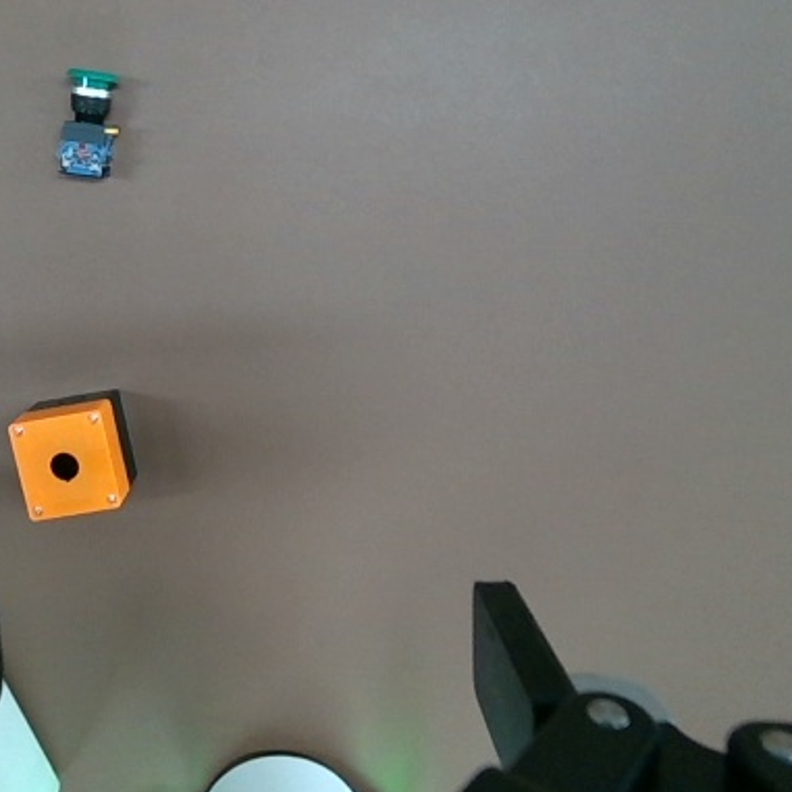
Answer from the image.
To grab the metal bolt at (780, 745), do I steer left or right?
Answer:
right
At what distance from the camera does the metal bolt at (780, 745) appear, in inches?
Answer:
3.7 in
